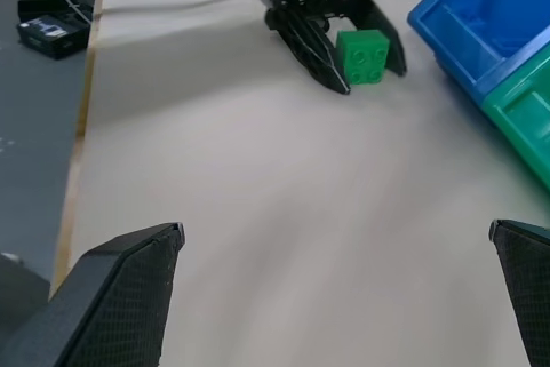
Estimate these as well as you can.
Q: Can I get the width of the block near x=364, y=56? Answer in m.
A: Around 0.033 m.
Q: Guess how far the block near x=364, y=56 is from the lens. Answer in m.
A: Around 0.302 m.
